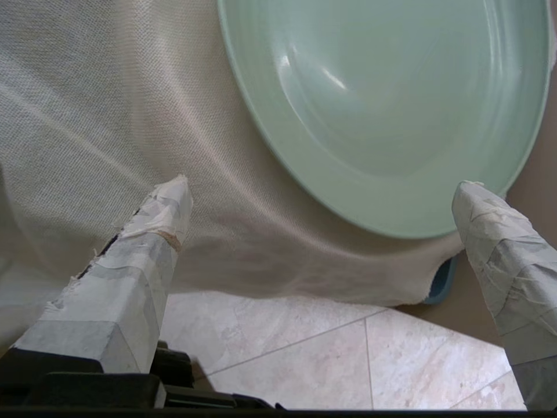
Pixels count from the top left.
Query: Camera-to-thin white cloth at (65, 146) range?
Result: 5.5 inches
Query: Camera-to-round mint-green plate at (391, 104) range?
Result: 7.4 inches
Query: Camera-to-surface at (392, 78) range?
Result: 7.4 inches
Query: Camera-to-surface at (226, 283) range?
Result: 7.8 inches
Query: Camera-to-surface at (512, 134) range?
Result: 8.6 inches
Query: Camera-to-surface at (2, 157) range?
Result: 5.3 inches
